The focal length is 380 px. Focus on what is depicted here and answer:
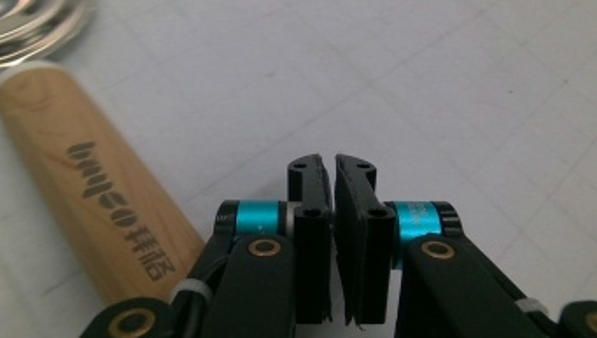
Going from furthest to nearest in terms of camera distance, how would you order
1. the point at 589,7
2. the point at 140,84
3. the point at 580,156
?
the point at 589,7
the point at 580,156
the point at 140,84

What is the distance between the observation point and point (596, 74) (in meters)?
0.174

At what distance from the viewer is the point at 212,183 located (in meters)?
0.113

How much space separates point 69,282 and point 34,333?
0.013m

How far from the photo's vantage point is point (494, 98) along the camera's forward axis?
0.153 metres

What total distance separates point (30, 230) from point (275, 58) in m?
0.094

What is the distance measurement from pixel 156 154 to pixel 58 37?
0.057 metres

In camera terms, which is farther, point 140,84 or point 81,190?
point 140,84

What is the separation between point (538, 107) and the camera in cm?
15.6

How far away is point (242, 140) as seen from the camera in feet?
0.399

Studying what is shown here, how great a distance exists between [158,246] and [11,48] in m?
0.087

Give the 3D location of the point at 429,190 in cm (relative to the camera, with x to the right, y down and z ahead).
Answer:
(4.3, 0.7, 12.7)

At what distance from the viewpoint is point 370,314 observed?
0.076 m

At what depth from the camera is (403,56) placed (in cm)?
15.4

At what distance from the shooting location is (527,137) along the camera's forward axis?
0.481 feet

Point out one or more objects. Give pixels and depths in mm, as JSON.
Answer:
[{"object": "rounded pale wooden handle", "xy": [91, 200], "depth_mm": 90}]

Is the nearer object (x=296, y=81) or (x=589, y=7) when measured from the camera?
(x=296, y=81)

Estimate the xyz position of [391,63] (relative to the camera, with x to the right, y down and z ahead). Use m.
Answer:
(0.037, -0.042, 0.151)
